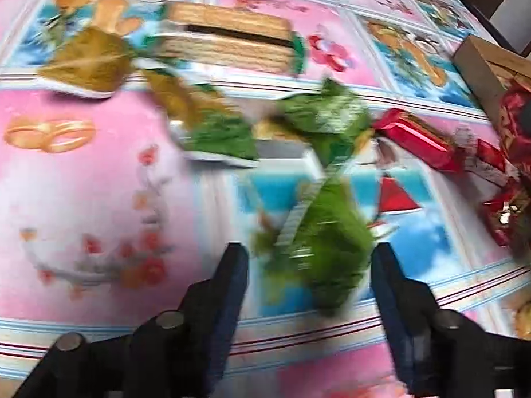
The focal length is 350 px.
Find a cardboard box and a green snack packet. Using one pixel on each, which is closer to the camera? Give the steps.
Cardboard box: pixel (485, 65), depth: about 31.9 cm
Green snack packet: pixel (333, 117), depth: about 18.4 cm
Comparison: 18.4 < 31.9
Answer: green snack packet
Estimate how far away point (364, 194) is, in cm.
20.0
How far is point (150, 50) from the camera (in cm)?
19.9
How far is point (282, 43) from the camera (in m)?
0.225
